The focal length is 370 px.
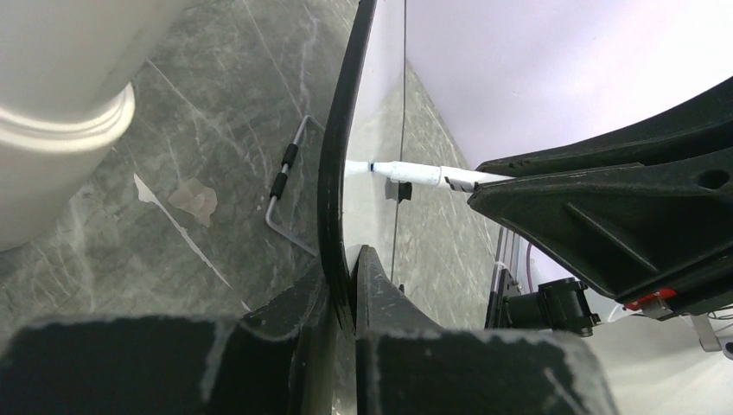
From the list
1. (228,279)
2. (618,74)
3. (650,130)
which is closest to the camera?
(650,130)

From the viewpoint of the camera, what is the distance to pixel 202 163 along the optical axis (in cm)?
29.3

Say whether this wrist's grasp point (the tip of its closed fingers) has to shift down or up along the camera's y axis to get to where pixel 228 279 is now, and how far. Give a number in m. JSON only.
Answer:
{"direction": "down", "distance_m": 0.034}

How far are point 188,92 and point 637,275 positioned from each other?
32.5cm

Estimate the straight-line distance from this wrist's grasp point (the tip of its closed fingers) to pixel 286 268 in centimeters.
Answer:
18.6

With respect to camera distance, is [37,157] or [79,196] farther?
[79,196]

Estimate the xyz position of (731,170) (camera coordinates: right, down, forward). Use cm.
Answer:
(12.5, -1.3, 12.6)

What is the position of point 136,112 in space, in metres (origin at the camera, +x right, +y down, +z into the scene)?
(-0.165, -0.070, 0.265)

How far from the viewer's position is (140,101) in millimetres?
271

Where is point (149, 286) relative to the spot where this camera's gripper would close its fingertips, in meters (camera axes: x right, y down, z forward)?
(-0.130, 0.031, 0.083)

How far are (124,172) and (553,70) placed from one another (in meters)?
0.716

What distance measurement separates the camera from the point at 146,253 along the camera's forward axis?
0.238 m

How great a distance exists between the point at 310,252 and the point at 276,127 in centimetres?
13.0

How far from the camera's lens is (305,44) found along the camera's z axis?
46.6cm

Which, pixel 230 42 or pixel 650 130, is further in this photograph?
pixel 230 42

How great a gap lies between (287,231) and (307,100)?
0.172 m

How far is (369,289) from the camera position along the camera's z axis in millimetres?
99

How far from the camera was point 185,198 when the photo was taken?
272 millimetres

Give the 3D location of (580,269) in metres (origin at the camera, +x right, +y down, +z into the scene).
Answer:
(0.097, 0.027, 0.167)

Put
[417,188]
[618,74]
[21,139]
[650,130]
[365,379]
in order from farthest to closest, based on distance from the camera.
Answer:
[618,74] → [417,188] → [650,130] → [21,139] → [365,379]

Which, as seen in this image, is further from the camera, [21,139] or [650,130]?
[650,130]

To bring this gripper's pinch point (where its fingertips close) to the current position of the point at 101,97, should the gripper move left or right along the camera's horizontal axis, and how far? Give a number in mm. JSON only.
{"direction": "left", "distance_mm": 41}

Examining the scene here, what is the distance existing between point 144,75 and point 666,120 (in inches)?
12.80

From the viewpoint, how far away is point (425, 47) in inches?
29.65

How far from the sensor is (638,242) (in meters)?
0.154

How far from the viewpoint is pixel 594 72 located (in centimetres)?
66.8

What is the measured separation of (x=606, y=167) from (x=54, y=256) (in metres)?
0.276
